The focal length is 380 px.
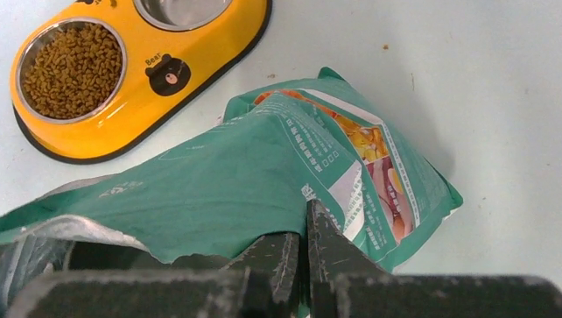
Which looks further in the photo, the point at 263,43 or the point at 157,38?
the point at 263,43

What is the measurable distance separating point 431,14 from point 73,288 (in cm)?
53.8

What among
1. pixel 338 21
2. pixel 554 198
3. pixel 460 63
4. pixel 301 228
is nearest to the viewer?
pixel 301 228

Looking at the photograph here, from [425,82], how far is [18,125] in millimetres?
530

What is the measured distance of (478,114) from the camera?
0.447 m

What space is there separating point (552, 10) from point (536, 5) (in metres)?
0.022

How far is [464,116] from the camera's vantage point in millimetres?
448

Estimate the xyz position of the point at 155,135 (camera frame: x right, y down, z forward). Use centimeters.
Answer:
(-15.9, -3.0, 49.1)

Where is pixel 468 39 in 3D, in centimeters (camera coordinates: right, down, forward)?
(24.3, -15.4, 47.1)

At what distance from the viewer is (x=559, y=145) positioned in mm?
426

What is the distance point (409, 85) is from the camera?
1.528 ft

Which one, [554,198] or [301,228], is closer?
[301,228]

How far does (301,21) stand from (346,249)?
46.1 centimetres

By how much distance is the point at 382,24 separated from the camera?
48.9 centimetres

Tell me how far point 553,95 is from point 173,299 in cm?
54.2

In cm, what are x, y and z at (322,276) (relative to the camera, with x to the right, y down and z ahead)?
(0.8, 2.4, 7.5)

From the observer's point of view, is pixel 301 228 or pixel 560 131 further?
pixel 560 131

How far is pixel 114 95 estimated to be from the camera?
0.460m

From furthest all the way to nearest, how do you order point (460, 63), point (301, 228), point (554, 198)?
point (460, 63)
point (554, 198)
point (301, 228)

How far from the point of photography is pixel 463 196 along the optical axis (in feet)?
1.400

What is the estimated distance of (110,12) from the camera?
19.16 inches

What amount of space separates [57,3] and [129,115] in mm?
232

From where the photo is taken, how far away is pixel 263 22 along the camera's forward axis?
0.506 m
